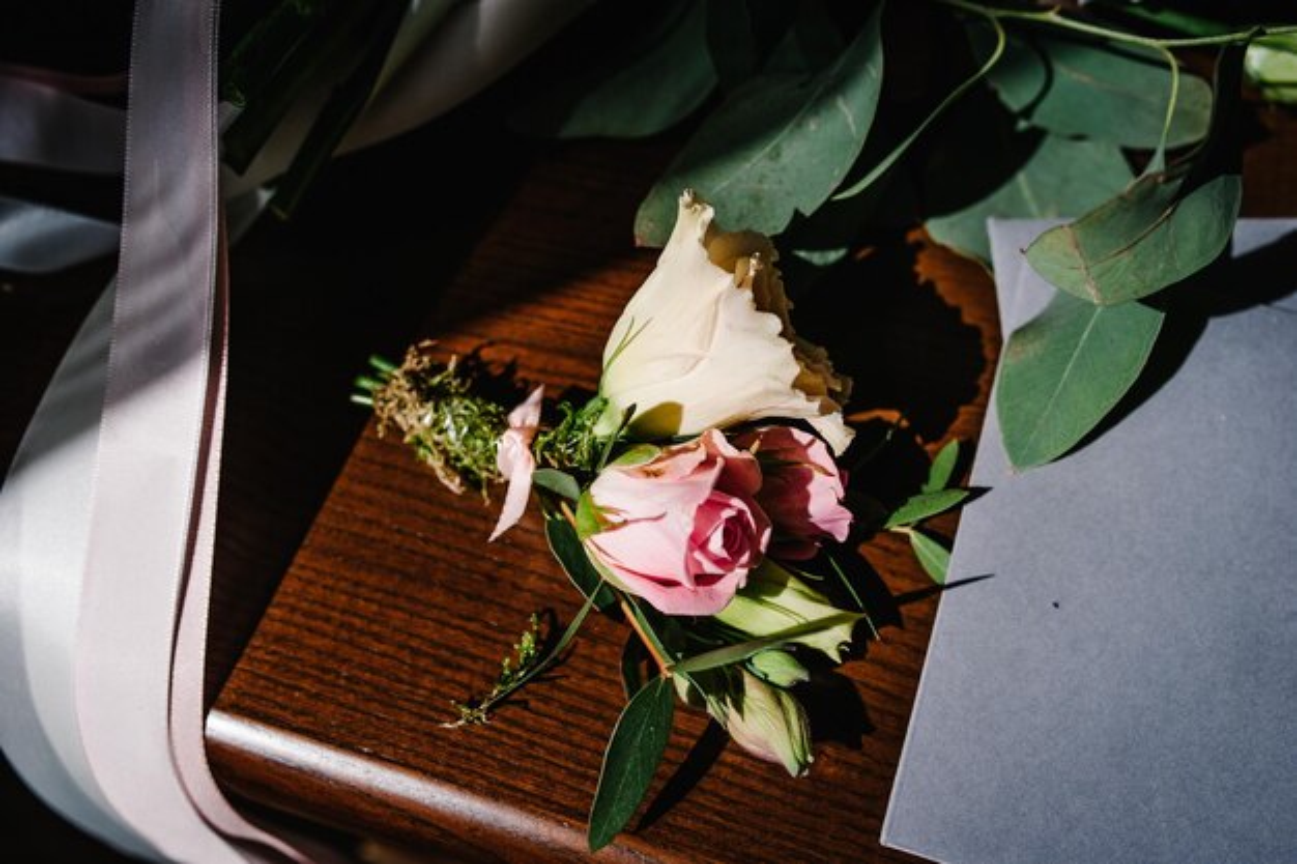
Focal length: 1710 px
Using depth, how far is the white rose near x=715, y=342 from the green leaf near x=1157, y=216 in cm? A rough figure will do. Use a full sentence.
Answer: Between the white rose near x=715, y=342 and the green leaf near x=1157, y=216, the distance is 11 cm.
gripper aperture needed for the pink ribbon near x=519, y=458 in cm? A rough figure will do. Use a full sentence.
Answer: The width across the pink ribbon near x=519, y=458 works out to 1 cm.
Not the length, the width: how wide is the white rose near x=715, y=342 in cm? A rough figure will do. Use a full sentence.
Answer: Measured across, the white rose near x=715, y=342 comes to 6 cm.
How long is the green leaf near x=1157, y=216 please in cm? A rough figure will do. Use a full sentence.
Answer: Based on the photo, the length of the green leaf near x=1157, y=216 is estimated at 6 cm.
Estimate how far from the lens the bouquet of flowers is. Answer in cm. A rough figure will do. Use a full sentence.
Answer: The depth of the bouquet of flowers is 35 cm.
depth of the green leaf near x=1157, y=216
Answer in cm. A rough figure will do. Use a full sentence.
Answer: The green leaf near x=1157, y=216 lies at roughly 40 cm from the camera.
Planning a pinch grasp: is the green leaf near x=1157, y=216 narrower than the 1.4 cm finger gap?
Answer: no
